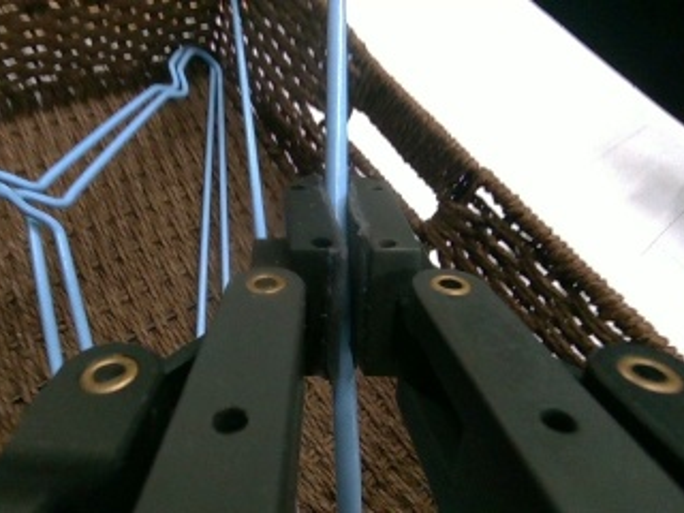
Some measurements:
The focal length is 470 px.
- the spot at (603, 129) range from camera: 54 cm
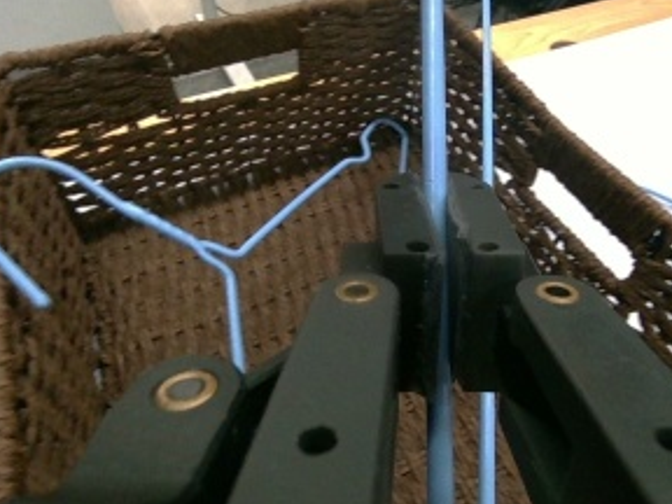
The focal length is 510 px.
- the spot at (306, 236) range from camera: 35 cm
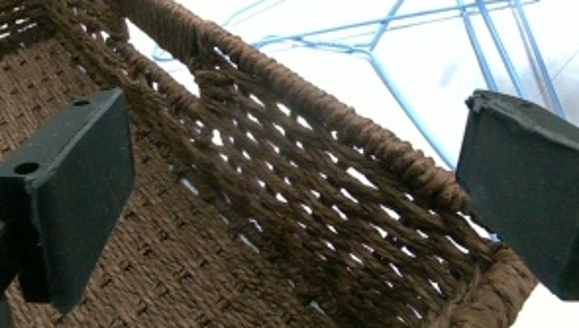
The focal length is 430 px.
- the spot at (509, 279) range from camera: 10 cm
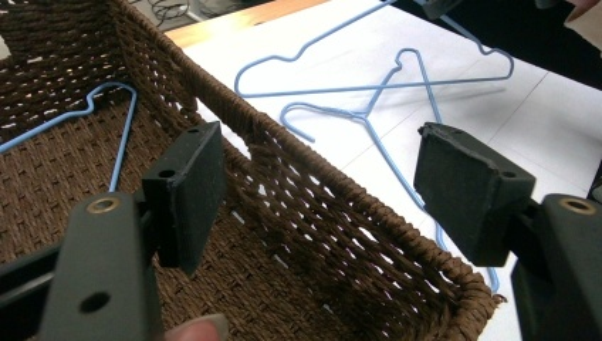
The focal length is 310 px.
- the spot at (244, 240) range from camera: 25 cm
